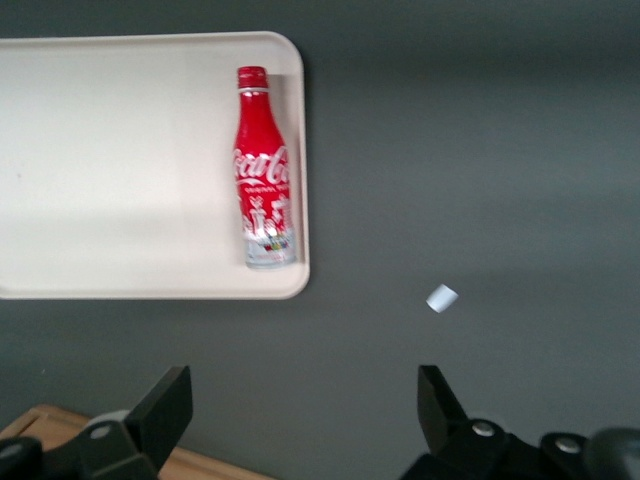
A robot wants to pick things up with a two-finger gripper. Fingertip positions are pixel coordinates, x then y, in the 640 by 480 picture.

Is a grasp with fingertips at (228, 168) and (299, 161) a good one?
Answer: Yes

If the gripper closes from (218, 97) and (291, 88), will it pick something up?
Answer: No

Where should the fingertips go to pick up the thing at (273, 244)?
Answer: [[229, 174], [300, 169]]

